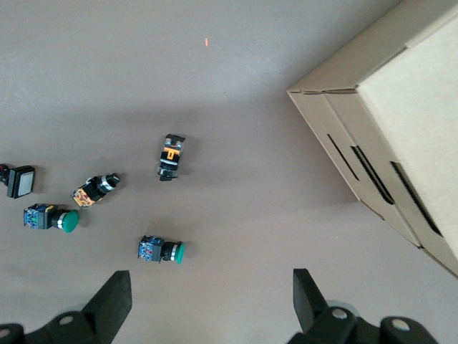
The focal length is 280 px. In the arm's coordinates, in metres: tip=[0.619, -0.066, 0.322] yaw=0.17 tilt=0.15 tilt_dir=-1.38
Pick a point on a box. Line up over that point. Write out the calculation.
Box: at (400, 129)
Where the gripper would land: (221, 158)
Gap right in the picture ~ 0.147 m
Gap up in the picture ~ 0.075 m
Picture right, in the arm's axes = (cos(yaw), sin(yaw)) = (cos(0.17), sin(0.17)) = (0.986, 0.169)
Picture up, in the arm's axes = (-sin(yaw), cos(yaw)) = (-0.169, 0.986)
Move = gap right * picture right + gap up * picture up = 0.147 * (0.986, 0.169) + 0.075 * (-0.169, 0.986) = (0.132, 0.099) m
Target = tip + move = (0.619, -0.066) + (0.132, 0.099) = (0.751, 0.033) m
Distance to move = sqrt(0.132**2 + 0.099**2) = 0.165 m
Lined up to begin with (within 0.02 m)? 0.165 >= 0.02, so no
